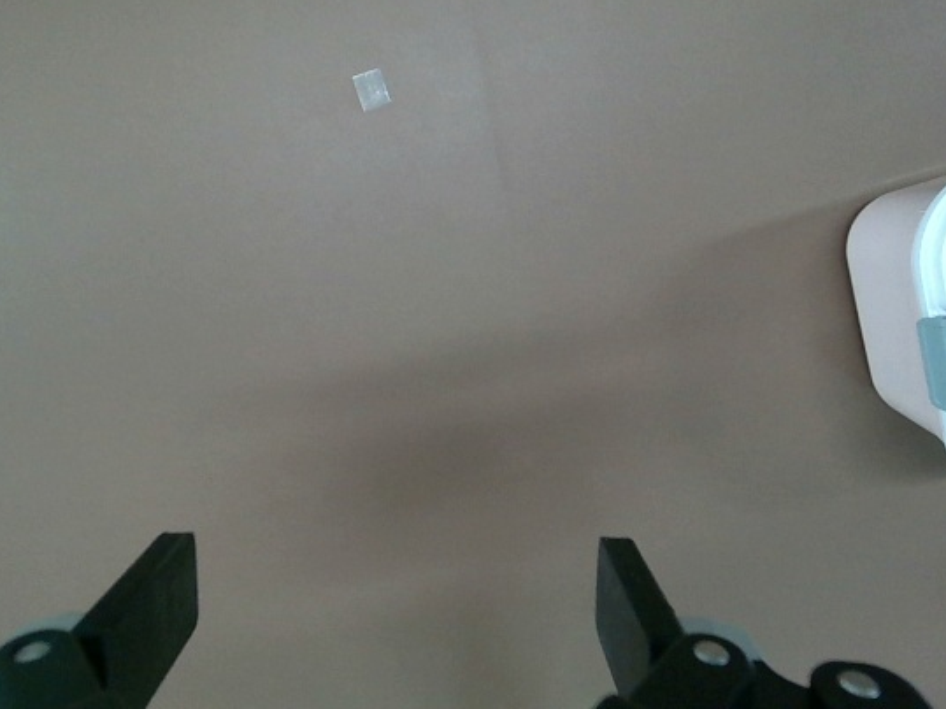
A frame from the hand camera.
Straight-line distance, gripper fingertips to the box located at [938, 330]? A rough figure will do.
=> 43 centimetres
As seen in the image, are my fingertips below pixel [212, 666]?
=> no
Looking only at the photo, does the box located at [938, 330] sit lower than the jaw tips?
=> no
